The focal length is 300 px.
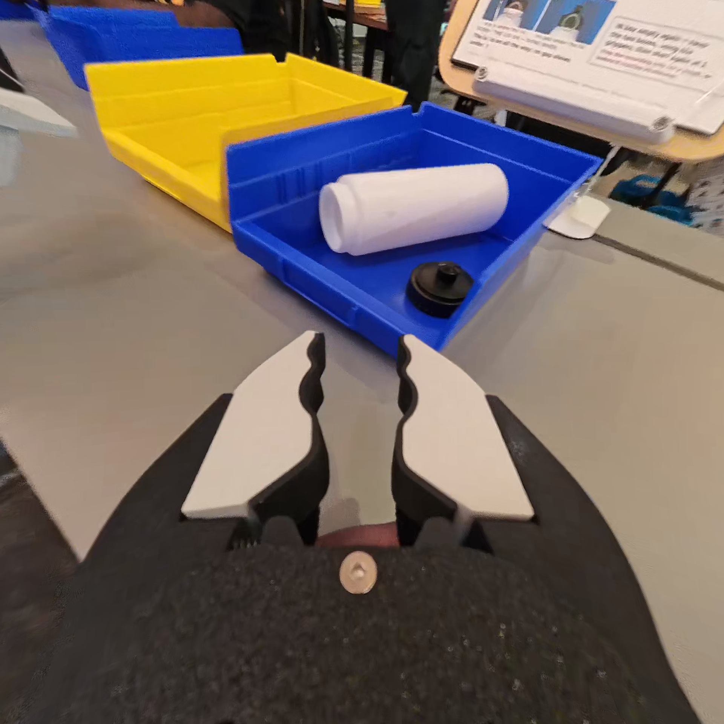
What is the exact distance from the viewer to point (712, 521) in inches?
7.59

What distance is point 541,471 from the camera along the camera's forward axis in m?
0.070

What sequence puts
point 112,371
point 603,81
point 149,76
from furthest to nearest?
1. point 149,76
2. point 603,81
3. point 112,371

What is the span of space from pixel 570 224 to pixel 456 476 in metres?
0.503

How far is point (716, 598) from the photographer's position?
16.7cm

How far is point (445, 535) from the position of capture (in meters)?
0.057

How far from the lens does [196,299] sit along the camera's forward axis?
0.872ft

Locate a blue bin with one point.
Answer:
(325, 274)

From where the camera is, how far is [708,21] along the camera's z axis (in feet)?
0.912

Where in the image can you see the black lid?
[440, 288]

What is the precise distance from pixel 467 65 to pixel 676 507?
0.486 meters

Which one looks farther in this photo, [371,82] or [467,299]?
[371,82]

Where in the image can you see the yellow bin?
(164,157)

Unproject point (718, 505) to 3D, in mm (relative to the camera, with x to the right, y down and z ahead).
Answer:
(235, 95, 200)

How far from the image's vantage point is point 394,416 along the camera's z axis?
217 millimetres

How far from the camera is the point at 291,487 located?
0.219 feet

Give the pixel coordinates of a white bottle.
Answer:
(415, 207)

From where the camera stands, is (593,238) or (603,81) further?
(593,238)

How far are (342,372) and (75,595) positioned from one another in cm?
19.1

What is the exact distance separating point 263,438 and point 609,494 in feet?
0.759

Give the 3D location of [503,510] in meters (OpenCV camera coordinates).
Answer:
(0.029, 0.030, 0.062)

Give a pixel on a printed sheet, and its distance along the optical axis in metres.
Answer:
(587, 59), 0.318 metres
